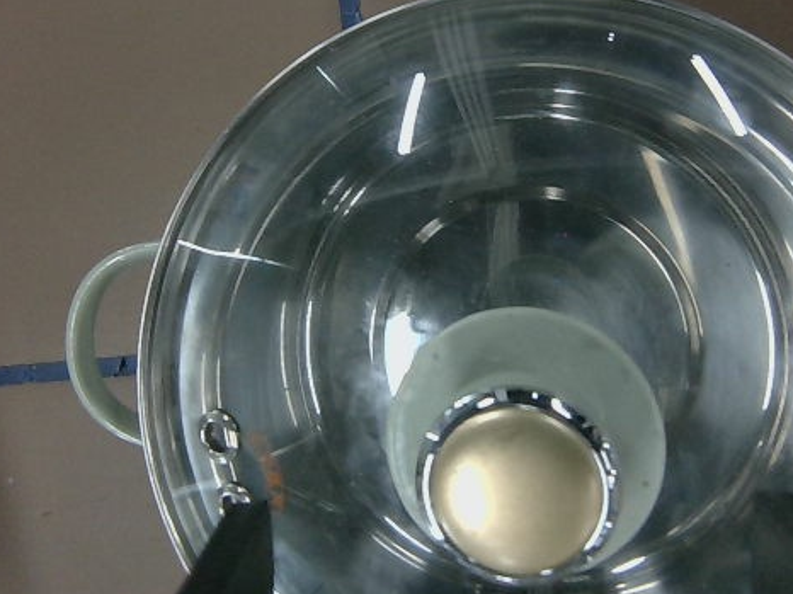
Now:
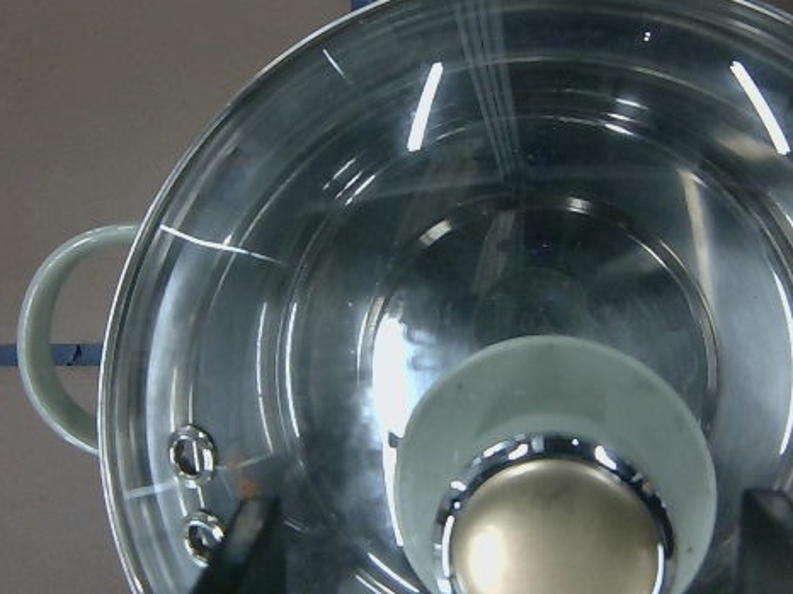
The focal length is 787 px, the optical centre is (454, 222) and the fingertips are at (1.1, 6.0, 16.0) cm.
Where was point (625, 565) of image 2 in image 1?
[577, 495]
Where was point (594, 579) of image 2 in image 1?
[551, 508]
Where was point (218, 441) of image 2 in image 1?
[244, 426]
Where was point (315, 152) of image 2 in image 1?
[312, 163]
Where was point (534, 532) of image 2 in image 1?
[497, 469]
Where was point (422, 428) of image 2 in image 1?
[408, 393]
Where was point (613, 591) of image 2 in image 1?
[568, 517]
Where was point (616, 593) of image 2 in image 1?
[571, 518]
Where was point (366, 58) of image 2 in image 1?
[351, 76]
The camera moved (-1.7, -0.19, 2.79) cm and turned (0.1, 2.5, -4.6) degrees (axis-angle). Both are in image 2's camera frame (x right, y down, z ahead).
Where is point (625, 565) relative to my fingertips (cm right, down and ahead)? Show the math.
Same point in image 1: (577, 495)
Lens distortion: small
Corrected for the turn = (577, 495) rotated by (-0.1, -2.5, 4.6) degrees = (520, 503)
Parallax in x = 520 - 625 = -105 px
Pixels from centre = 520 - 454 = 66 px
Depth = (focal length × move right - pixels from centre × move ahead) / parallax = (787 × (-1.7) - 66 × 2.79) / (-105) = (-1337.9 - 184.14) / (-105) = -1522.04 / (-105) = 14.5 cm
Right of the camera = (x - centre x) × depth / focal length = (625 - 454) × 14.5 / 787 = 3.2 cm
Down from the camera = (y - centre y) × depth / focal length = (565 - 222) × 14.5 / 787 = 6.3 cm
Offset = (right, down, depth) - fingertips = (3.2, 6.3, 14.5) - (1.1, 6.0, 16.0) = (2.1, 0.3, -1.5) cm
Between the fingers? maybe
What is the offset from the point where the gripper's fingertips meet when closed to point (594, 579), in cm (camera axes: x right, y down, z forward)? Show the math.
Same point in image 1: (551, 508)
Lens distortion: small
Corrected for the turn = (551, 508) rotated by (-0.1, -2.5, 4.6) degrees = (493, 514)
Parallax in x = 493 - 594 = -101 px
Pixels from centre = 493 - 454 = 39 px
Depth = (focal length × move right - pixels from centre × move ahead) / parallax = (787 × (-1.7) - 39 × 2.79) / (-101) = (-1337.9 - 108.81) / (-101) = -1446.71 / (-101) = 14.3 cm
Right of the camera = (x - centre x) × depth / focal length = (594 - 454) × 14.3 / 787 = 2.5 cm
Down from the camera = (y - centre y) × depth / focal length = (579 - 222) × 14.3 / 787 = 6.5 cm
Offset = (right, down, depth) - fingertips = (2.5, 6.5, 14.3) - (1.1, 6.0, 16.0) = (1.4, 0.5, -1.7) cm
Between the fingers? yes
